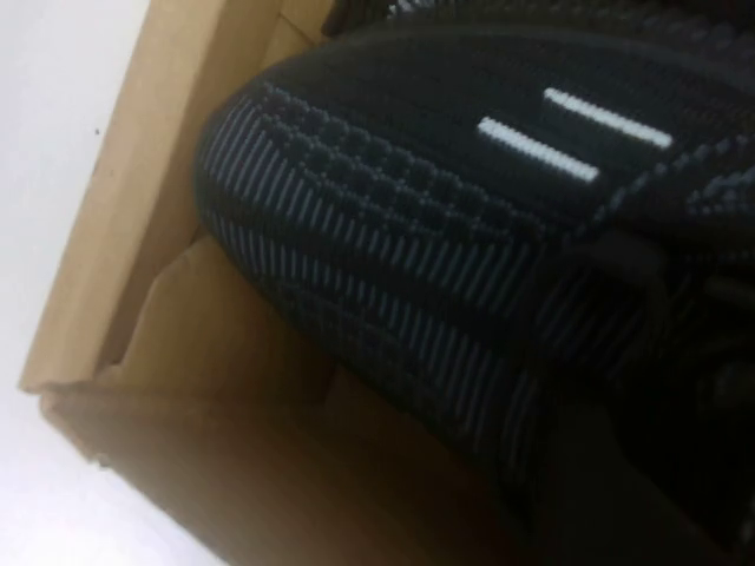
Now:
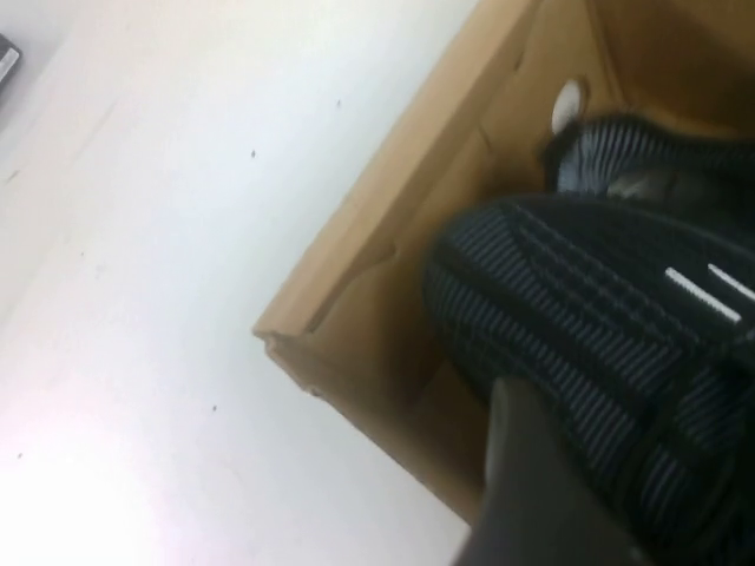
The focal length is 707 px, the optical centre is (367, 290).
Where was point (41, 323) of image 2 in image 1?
out of view
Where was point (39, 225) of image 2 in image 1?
out of view
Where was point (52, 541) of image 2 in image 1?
out of view
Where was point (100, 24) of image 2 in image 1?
out of view
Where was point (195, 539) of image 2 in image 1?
out of view
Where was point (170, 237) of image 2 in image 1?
[39, 255]
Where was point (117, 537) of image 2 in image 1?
out of view
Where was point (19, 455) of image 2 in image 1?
out of view
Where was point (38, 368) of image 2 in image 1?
out of view
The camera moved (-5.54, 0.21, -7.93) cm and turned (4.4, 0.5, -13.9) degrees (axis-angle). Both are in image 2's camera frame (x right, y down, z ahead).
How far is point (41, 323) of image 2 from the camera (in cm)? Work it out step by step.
Match in image 1: out of view, so can't triangulate
Depth by eye ≈ 56.1 cm
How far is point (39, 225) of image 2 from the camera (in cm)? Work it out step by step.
Match in image 1: out of view, so can't triangulate
Depth by eye ≈ 62.2 cm
